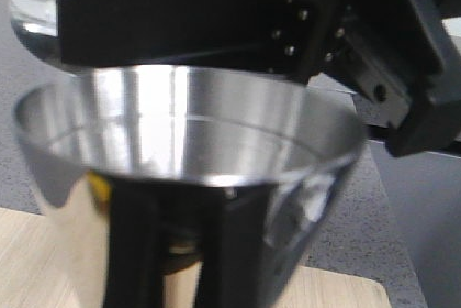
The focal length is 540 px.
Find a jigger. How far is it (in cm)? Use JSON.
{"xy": [187, 182], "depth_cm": 5.4}
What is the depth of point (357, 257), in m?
0.393
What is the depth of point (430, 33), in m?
0.135
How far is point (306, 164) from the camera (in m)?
0.099
